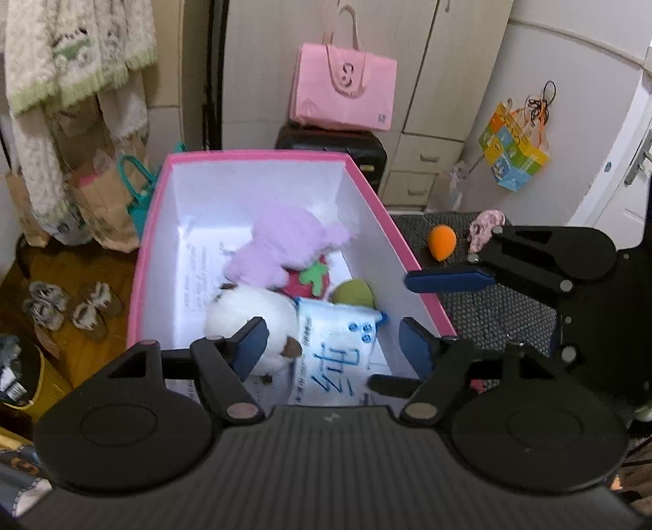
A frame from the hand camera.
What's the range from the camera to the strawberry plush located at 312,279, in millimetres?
300
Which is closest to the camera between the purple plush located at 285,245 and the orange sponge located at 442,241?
purple plush
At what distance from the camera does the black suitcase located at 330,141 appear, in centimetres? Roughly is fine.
92
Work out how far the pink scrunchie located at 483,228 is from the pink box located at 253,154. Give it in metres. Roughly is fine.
0.35
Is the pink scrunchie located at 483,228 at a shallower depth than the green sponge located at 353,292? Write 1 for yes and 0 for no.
0
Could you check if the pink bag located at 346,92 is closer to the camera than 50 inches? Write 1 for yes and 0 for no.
1
